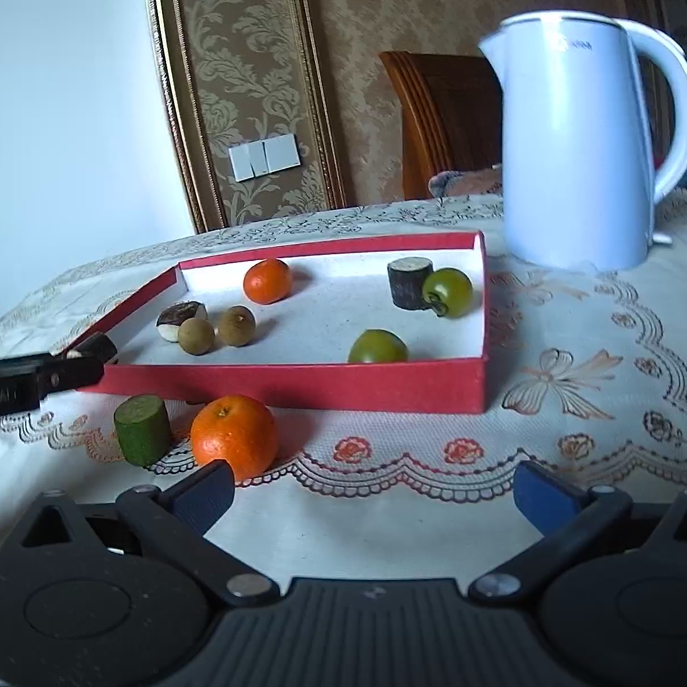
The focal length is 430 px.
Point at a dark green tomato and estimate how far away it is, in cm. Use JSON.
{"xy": [447, 291], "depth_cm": 27.4}
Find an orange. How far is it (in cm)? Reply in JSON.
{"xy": [236, 430], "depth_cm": 18.0}
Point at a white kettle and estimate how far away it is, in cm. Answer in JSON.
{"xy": [583, 188], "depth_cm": 30.5}
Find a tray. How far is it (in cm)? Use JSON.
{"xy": [299, 373], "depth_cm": 21.1}
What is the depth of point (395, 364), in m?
0.197
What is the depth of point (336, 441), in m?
0.209
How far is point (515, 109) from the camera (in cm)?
31.8
